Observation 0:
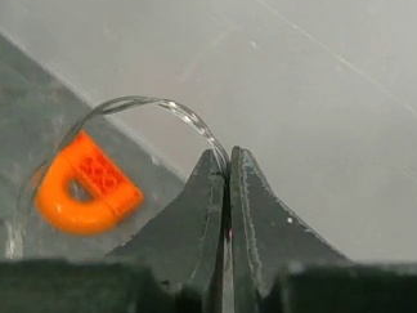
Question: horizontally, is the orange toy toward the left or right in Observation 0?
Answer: left

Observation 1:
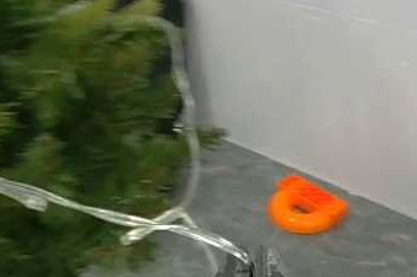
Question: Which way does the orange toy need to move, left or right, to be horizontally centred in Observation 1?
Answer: left

